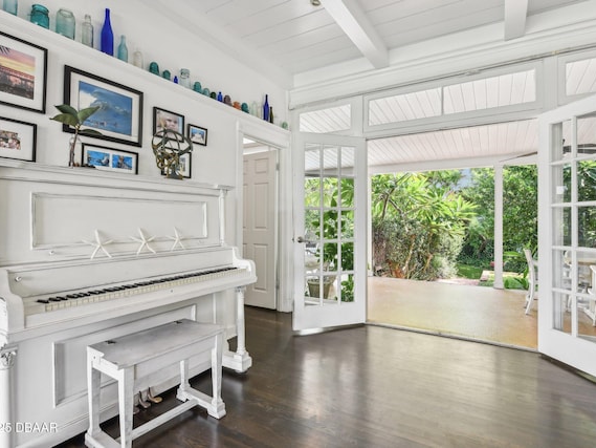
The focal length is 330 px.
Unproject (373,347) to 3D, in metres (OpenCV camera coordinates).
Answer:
(0.69, 1.12, 2.95)

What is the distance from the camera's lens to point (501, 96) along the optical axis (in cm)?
297

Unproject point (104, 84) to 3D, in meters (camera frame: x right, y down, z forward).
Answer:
(-1.23, -0.89, 2.13)

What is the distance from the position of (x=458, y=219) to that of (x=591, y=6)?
619 centimetres

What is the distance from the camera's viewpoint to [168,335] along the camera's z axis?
6.13ft

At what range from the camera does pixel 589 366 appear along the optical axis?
7.67ft

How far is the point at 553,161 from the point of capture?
106 inches

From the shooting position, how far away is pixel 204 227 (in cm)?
241

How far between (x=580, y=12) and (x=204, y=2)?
3003 mm

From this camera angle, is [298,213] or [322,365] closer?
[322,365]

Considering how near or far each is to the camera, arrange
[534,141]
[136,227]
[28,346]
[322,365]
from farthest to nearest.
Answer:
[534,141]
[322,365]
[136,227]
[28,346]

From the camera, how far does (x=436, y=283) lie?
6336 mm

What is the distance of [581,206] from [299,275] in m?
2.45

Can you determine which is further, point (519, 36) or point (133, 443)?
point (519, 36)

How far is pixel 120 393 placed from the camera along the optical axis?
1525 millimetres

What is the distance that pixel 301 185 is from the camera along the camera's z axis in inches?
134

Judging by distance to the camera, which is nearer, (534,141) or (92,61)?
(92,61)

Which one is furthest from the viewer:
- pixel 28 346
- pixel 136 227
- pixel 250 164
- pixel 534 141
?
pixel 534 141

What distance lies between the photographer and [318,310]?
135 inches

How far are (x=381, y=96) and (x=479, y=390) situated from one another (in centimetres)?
284

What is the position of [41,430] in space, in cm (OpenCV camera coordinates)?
(-123, 99, 162)

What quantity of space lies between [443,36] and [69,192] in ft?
10.9

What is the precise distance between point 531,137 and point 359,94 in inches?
137
